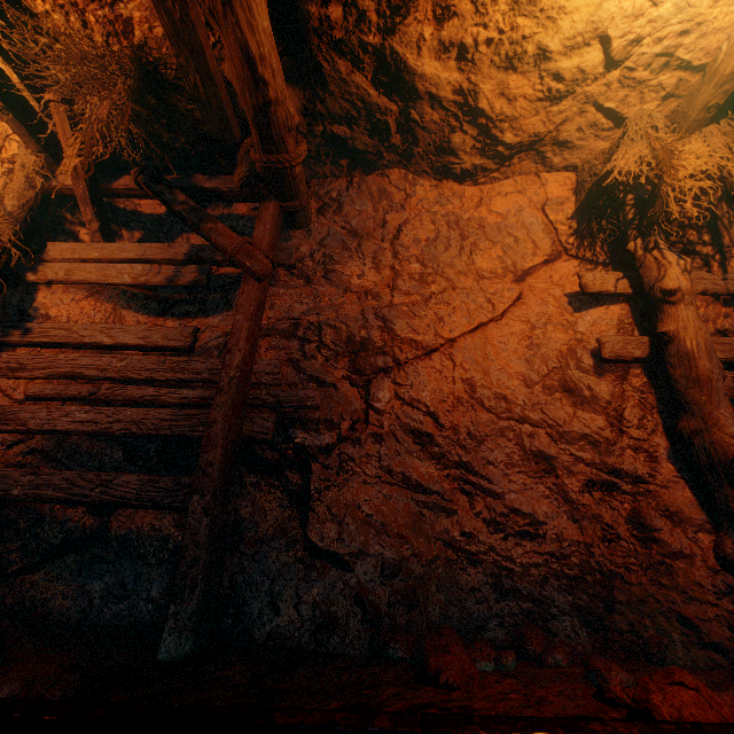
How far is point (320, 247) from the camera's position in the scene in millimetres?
4141

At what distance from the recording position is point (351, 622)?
2480mm

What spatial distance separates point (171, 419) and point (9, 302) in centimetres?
239

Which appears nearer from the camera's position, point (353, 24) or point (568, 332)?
point (353, 24)

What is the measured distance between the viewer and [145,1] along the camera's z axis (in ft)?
9.72

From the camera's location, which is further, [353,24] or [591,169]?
[591,169]

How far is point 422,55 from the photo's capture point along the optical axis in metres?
3.15

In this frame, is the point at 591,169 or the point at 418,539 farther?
the point at 591,169

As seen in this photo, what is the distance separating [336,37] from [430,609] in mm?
4549

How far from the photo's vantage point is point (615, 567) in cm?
273

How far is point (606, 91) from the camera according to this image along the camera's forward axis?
3.38 m

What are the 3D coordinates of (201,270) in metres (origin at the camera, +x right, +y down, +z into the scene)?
(-1.65, -0.97, 3.66)

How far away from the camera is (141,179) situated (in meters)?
3.62

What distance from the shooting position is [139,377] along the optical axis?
10.6 ft

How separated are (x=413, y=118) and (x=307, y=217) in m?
1.44

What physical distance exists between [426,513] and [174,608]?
1.89 meters

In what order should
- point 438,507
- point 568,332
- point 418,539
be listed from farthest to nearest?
1. point 568,332
2. point 438,507
3. point 418,539

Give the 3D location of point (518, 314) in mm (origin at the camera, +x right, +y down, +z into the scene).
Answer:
(1563, -537, 3775)

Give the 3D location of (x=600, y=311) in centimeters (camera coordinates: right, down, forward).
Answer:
(224, -53, 352)

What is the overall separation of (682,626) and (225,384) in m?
3.52

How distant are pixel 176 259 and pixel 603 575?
15.3 ft

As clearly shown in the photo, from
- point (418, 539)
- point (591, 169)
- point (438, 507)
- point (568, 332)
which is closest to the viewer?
point (418, 539)

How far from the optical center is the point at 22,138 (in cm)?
363
